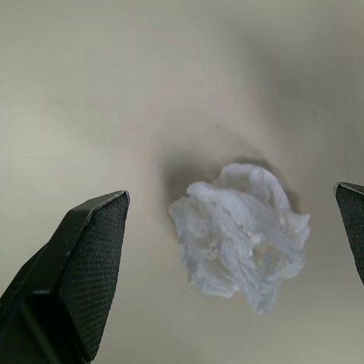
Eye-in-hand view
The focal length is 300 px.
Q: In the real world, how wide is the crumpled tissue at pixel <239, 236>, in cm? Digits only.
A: 5.5
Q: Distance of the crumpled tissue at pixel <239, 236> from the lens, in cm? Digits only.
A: 11.9
